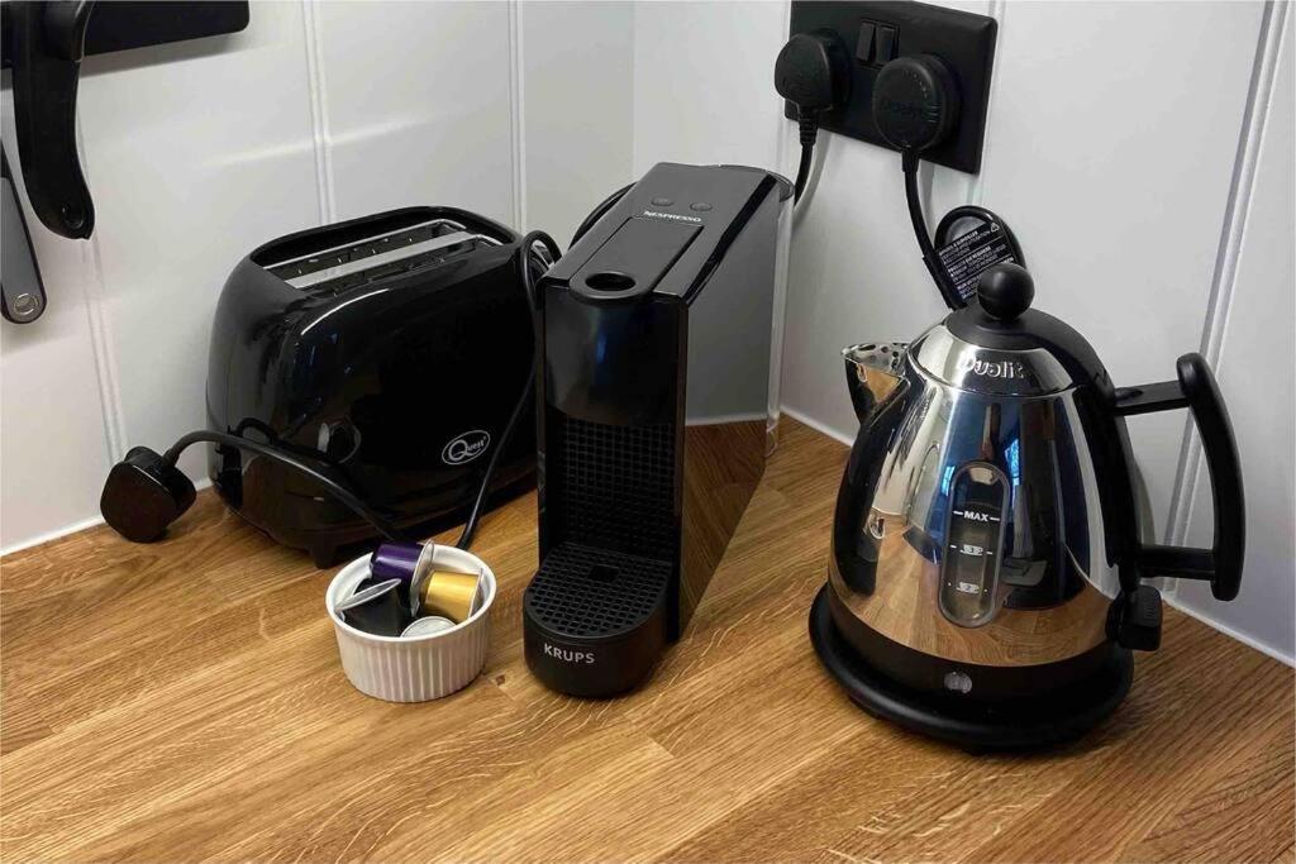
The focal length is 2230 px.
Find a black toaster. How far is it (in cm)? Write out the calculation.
Position in the image: (371, 373)
Edge pixels: (244, 516), (505, 228)
Apparent span = √((505 - 244)² + (516 - 228)²) = 389 px
Actual span ≈ 23.3 cm
Distance from the camera = focal length × actual span / apparent span = 2230 × 23.3 / 389 = 133.6 cm
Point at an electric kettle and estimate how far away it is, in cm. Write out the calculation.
Position in the image: (1005, 525)
Edge pixels: (954, 739), (1056, 319)
Apparent span = √((1056 - 954)² + (739 - 319)²) = 432 px
Actual span ≈ 22.7 cm
Distance from the camera = focal length × actual span / apparent span = 2230 × 22.7 / 432 = 117.2 cm
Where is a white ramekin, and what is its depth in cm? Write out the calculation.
Position in the image: (415, 652)
Edge pixels: (338, 654), (489, 626)
Apparent span = √((489 - 338)² + (654 - 626)²) = 154 px
Actual span ≈ 8.5 cm
Distance from the camera = focal length × actual span / apparent span = 2230 × 8.5 / 154 = 123.1 cm
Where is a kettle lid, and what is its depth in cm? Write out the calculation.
Position in the image: (1009, 342)
Edge pixels: (928, 332), (1096, 358)
Apparent span = √((1096 - 928)² + (358 - 332)²) = 170 px
Actual span ≈ 8.8 cm
Distance from the camera = focal length × actual span / apparent span = 2230 × 8.8 / 170 = 115.4 cm
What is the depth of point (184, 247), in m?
1.37
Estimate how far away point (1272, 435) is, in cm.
125.1
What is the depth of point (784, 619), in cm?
131.5
